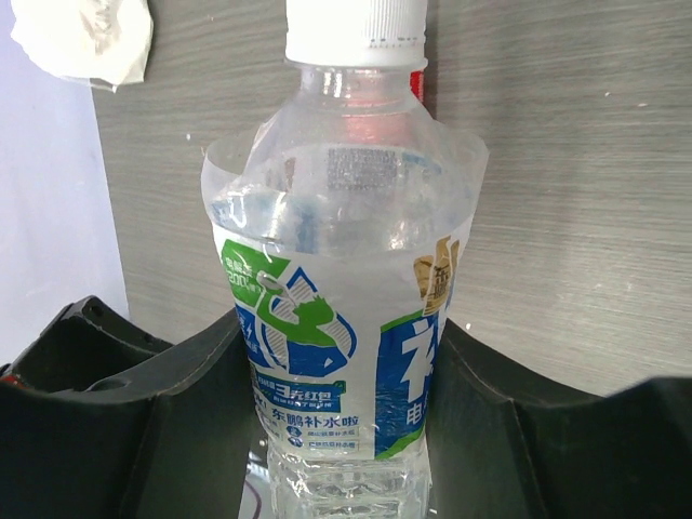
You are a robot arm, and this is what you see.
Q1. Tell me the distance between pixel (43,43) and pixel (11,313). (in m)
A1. 0.410 m

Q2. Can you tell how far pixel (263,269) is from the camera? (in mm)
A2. 87 mm

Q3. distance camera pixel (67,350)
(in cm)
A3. 21.4 cm

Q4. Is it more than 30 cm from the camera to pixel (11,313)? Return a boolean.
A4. true

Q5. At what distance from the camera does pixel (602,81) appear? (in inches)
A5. 10.8 in

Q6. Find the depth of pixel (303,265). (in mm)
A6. 84 mm

